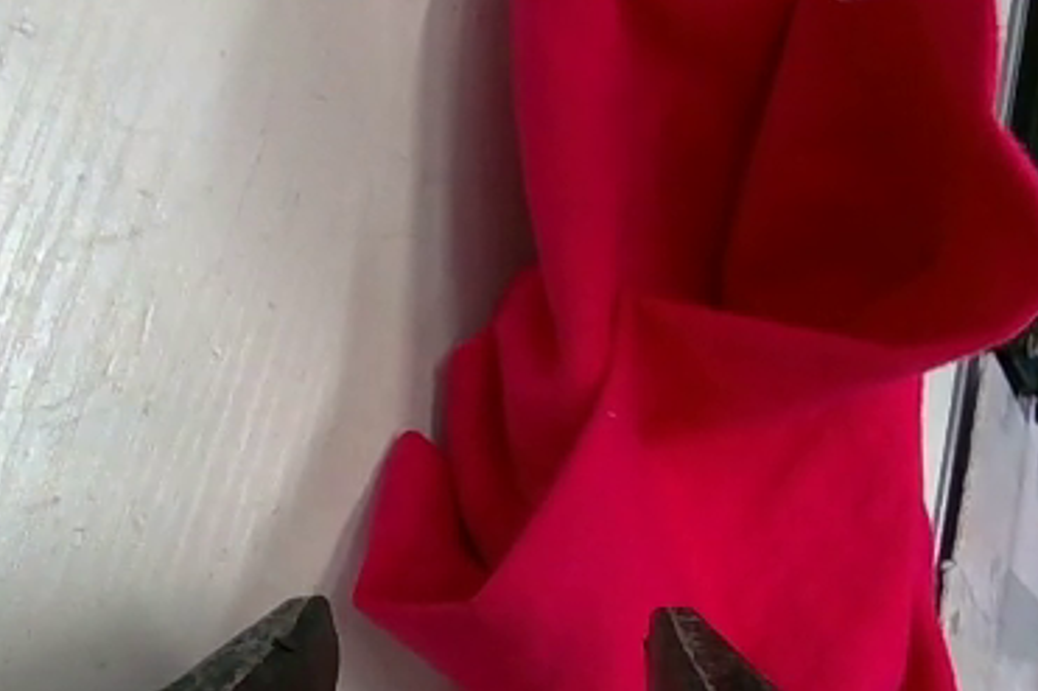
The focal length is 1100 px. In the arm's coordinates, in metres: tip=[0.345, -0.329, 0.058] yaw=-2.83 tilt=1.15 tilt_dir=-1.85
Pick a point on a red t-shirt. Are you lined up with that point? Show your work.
Red t-shirt: pixel (773, 244)
Spot straight below the gripper: (409, 620)
Error right in the picture ≈ 0.073 m
Error up in the picture ≈ 0.064 m
Picture right, in the arm's axes = (cos(yaw), sin(yaw)) = (cos(-2.83), sin(-2.83)) = (-0.952, -0.307)
Picture up, in the arm's axes = (-sin(yaw), cos(yaw)) = (0.307, -0.952)
Move = error right × picture right + error up × picture up = 0.073 × (-0.952, -0.307) + 0.064 × (0.307, -0.952) = (-0.050, -0.083) m
New position = tip + move = (0.345, -0.329) + (-0.050, -0.083) = (0.295, -0.412) m
Length of the move = √((-0.050)² + (-0.083)²) = 0.097 m
Lined up (within 0.02 m)? 0.097 ≥ 0.02, so no
